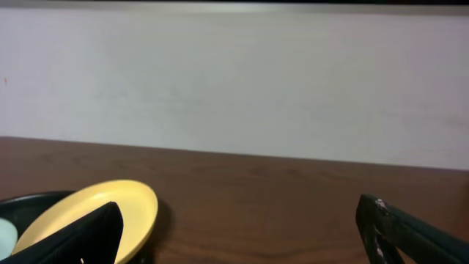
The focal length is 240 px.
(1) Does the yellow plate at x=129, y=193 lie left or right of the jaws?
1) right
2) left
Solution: 2) left
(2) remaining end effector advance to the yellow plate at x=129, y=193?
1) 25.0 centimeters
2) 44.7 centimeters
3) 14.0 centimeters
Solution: 1) 25.0 centimeters
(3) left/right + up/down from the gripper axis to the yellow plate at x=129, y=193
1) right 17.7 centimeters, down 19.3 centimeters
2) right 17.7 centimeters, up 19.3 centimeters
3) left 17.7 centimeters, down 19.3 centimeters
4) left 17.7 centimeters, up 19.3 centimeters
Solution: 3) left 17.7 centimeters, down 19.3 centimeters
